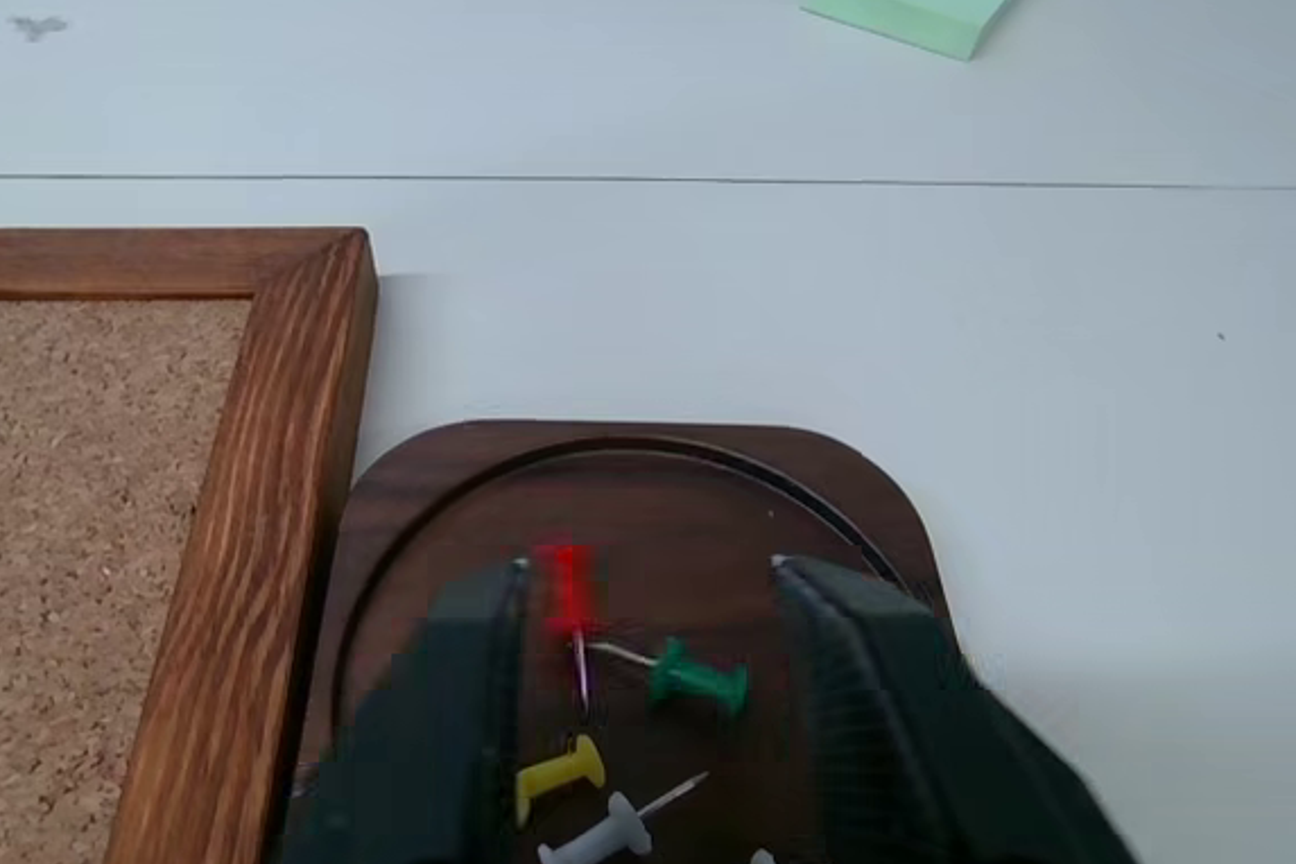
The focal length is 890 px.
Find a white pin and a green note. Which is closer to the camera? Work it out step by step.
White pin: pixel (620, 831), depth ≈ 12.0 cm
Green note: pixel (942, 10), depth ≈ 24.4 cm
Depths: 12.0 < 24.4
Closer: white pin
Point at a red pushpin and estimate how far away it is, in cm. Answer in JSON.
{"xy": [568, 559], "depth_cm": 14.4}
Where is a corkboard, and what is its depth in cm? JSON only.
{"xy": [32, 435], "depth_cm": 15.0}
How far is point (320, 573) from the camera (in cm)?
13.9
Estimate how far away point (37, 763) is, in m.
0.118
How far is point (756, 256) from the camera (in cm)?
20.4
